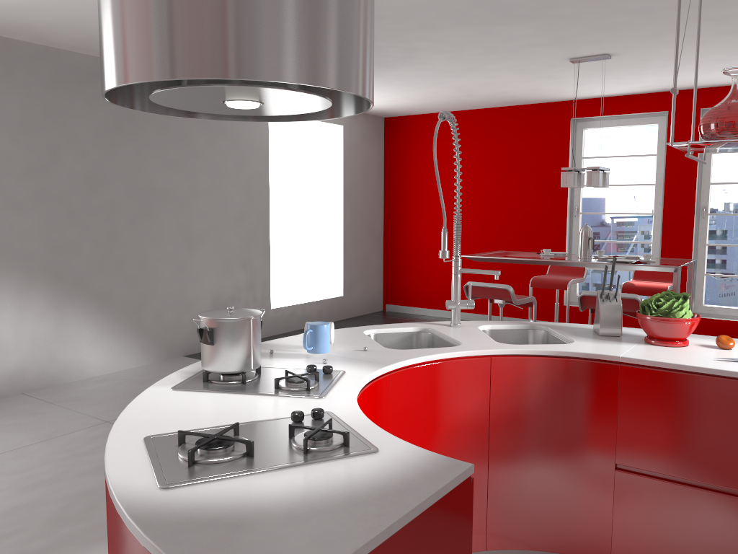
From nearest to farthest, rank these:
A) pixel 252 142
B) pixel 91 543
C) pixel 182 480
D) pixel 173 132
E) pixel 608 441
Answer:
pixel 182 480 < pixel 608 441 < pixel 91 543 < pixel 173 132 < pixel 252 142

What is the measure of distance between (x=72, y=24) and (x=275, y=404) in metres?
3.66

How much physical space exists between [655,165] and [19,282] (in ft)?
20.0

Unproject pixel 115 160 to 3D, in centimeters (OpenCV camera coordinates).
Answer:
(-211, -97, 533)

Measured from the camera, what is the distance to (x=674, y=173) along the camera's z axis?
21.5 feet

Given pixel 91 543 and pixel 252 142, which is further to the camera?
pixel 252 142

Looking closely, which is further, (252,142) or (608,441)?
(252,142)

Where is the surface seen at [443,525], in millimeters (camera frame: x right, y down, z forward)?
(142, 472, 1216)

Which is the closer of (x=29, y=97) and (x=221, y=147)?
(x=29, y=97)

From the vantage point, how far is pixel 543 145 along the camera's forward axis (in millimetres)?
7327

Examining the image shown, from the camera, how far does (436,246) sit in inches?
324

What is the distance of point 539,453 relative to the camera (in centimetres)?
241

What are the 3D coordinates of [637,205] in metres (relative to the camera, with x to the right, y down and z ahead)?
(2.90, -0.77, 6.91)

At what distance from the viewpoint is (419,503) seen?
1.13 m

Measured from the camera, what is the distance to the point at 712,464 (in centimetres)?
213

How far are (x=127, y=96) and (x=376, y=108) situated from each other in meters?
6.36

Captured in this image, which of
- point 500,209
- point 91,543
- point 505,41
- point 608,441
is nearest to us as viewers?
point 608,441

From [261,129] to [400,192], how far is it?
2.39 m

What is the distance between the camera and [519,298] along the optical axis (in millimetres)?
4734

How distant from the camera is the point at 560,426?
239 centimetres

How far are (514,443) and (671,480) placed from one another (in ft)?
1.79

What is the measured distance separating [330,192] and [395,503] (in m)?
7.06

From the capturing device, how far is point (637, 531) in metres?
2.29
